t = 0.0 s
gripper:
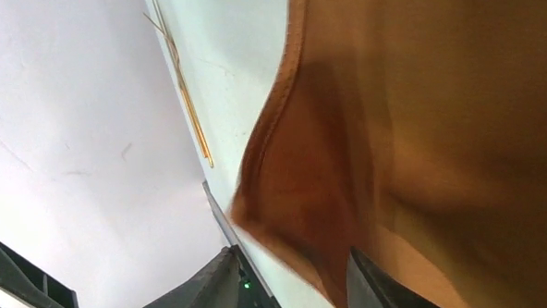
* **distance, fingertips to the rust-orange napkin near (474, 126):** 81 millimetres.
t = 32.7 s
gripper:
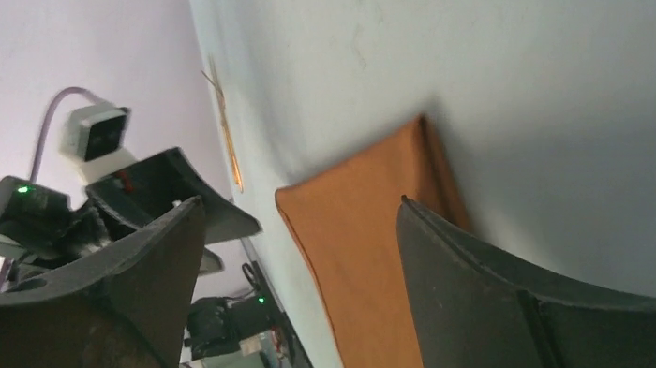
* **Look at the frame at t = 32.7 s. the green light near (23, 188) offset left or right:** Left 245 millimetres.
